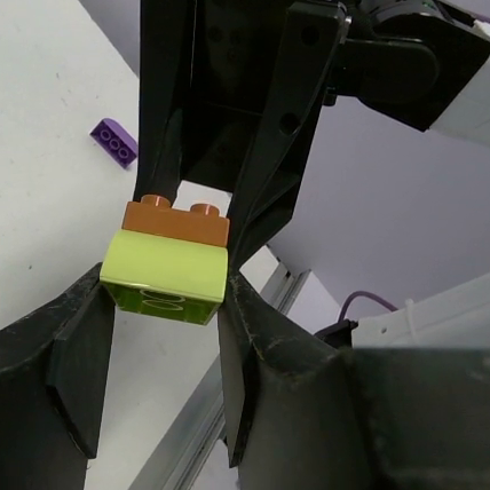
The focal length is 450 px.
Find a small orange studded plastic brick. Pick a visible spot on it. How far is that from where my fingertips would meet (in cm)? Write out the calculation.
Where the fingertips would meet: at (166, 274), depth ≈ 14.9 cm
Small orange studded plastic brick: at (151, 216), depth ≈ 13.9 cm
Ahead = object depth - fingertip depth = 13.9 - 14.9 = -1.0 cm
Right of the fingertips ≈ -0.4 cm
Down from the fingertips ≈ -1.9 cm
Total distance = √(ahead² + right² + down²) = √((-1.0)² + (-0.4)² + (-1.9)²) = 2.2 cm
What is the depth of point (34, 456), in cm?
7.1
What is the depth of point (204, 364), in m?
0.518
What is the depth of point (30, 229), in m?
0.449
